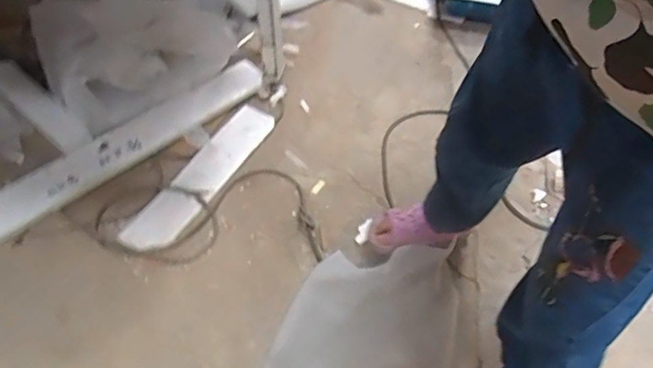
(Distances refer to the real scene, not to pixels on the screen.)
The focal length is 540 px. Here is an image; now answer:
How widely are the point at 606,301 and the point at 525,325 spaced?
0.384ft

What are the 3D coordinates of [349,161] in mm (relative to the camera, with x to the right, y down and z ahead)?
(62, -61, 1447)

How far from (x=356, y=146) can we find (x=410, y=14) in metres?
0.657

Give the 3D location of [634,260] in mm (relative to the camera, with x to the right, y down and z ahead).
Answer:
(316, 78, 523)

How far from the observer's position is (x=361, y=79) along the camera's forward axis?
1.671 metres

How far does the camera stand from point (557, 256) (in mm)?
596

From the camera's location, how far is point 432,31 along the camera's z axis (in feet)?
5.913

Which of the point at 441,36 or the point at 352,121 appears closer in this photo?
the point at 352,121

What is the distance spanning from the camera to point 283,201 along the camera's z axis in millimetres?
1327

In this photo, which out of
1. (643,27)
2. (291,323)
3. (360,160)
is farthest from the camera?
(360,160)

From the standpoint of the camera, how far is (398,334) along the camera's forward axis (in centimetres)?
106.1

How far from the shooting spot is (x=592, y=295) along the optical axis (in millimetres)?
560

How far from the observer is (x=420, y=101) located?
62.75 inches

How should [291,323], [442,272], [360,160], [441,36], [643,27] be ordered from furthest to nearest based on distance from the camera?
[441,36]
[360,160]
[442,272]
[291,323]
[643,27]

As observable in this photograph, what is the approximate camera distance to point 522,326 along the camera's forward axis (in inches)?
25.72

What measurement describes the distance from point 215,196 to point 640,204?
38.87 inches

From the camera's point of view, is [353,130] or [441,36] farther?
[441,36]

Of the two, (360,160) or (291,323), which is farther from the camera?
(360,160)

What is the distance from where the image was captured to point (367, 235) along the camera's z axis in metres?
1.190

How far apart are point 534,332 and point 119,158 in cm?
107.7

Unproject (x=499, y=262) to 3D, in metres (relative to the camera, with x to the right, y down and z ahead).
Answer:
(0.397, 0.179, 1.193)

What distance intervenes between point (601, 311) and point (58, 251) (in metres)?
1.104

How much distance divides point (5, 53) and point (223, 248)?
3.177ft
